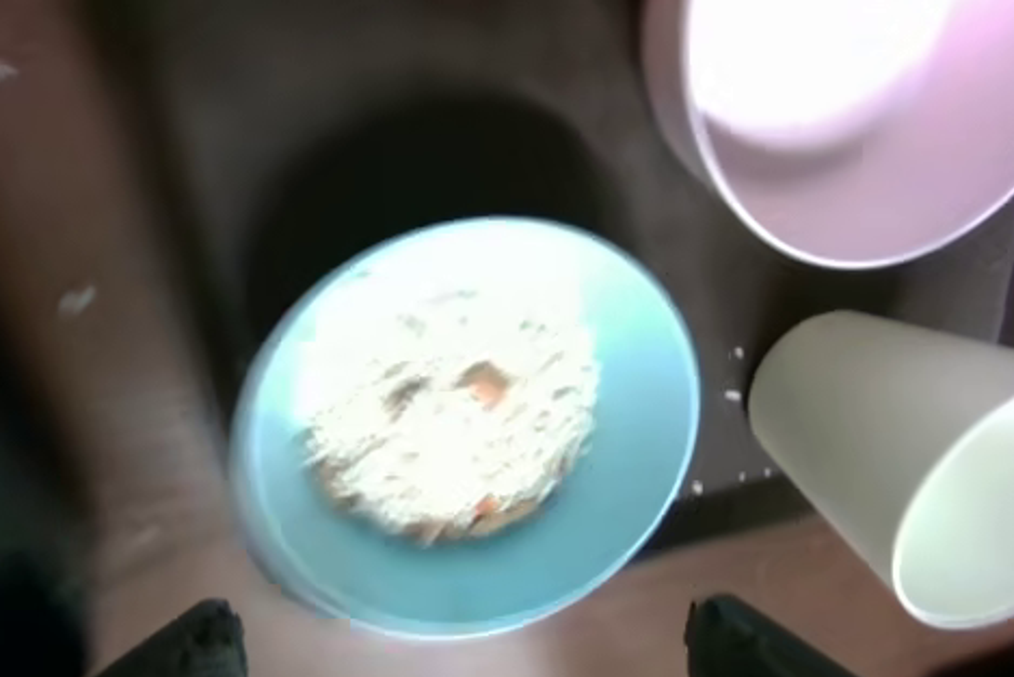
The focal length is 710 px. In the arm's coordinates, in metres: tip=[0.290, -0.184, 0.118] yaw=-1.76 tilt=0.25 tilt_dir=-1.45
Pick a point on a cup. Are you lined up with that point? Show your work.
Cup: pixel (956, 442)
Going straight down, the gripper lands at: (362, 361)
Error right in the picture ≈ 0.131 m
Error up in the picture ≈ -0.005 m
Picture right, in the arm's axes = (cos(yaw), sin(yaw)) = (cos(-1.76), sin(-1.76)) = (-0.188, -0.982)
Picture up, in the arm's axes = (-sin(yaw), cos(yaw)) = (0.982, -0.188)
Move = error right · picture right + error up · picture up = 0.131 · (-0.188, -0.982) + (-0.005) · (0.982, -0.188) = (-0.030, -0.128) m
New position = tip + move = (0.290, -0.184) + (-0.030, -0.128) = (0.260, -0.312) m
Distance to move = √((-0.030)² + (-0.128)²) = 0.131 m
Lined up (within 0.02 m)? 0.131 ≥ 0.02, so no
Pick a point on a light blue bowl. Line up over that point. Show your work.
Light blue bowl: pixel (461, 589)
Going straight down, the gripper lands at: (362, 361)
Error right in the picture ≈ 0.025 m
Error up in the picture ≈ -0.066 m
Picture right, in the arm's axes = (cos(yaw), sin(yaw)) = (cos(-1.76), sin(-1.76)) = (-0.188, -0.982)
Picture up, in the arm's axes = (-sin(yaw), cos(yaw)) = (0.982, -0.188)
Move = error right · picture right + error up · picture up = 0.025 · (-0.188, -0.982) + (-0.066) · (0.982, -0.188) = (-0.070, -0.012) m
New position = tip + move = (0.290, -0.184) + (-0.070, -0.012) = (0.220, -0.196) m
Distance to move = √((-0.070)² + (-0.012)²) = 0.071 m
Already lined up (within 0.02 m)? 0.071 ≥ 0.02, so no
